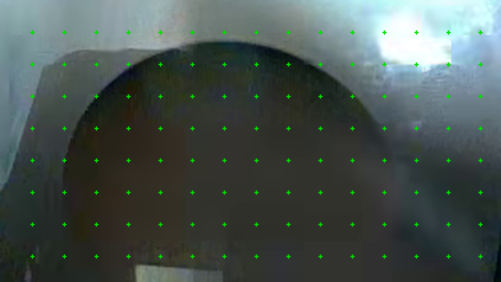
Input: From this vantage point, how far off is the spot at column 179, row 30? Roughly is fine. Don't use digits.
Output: eight centimetres
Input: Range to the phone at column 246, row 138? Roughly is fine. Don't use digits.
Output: eight centimetres
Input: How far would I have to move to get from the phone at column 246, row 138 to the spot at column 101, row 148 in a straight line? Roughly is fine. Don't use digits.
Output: two centimetres
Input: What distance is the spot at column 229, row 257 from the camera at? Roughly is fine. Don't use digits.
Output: nine centimetres
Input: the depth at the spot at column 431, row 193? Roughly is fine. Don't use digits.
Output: nine centimetres
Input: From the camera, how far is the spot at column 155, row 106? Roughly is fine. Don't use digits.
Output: eight centimetres
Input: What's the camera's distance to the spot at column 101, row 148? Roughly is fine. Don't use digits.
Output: eight centimetres
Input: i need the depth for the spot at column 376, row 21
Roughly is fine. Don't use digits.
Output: eight centimetres
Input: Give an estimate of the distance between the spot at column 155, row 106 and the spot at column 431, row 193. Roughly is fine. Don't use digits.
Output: four centimetres
